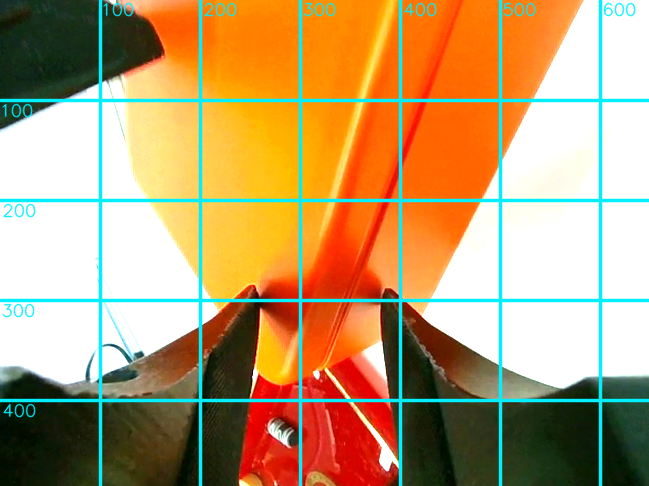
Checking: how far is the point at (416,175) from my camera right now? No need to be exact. 12 centimeters
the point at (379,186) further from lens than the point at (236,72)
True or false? false
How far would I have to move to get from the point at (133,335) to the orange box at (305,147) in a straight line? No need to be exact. 59 centimeters
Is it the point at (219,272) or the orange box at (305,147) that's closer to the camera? the orange box at (305,147)
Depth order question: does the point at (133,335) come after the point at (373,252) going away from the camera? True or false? true
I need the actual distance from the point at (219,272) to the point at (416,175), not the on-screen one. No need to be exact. 9 centimeters
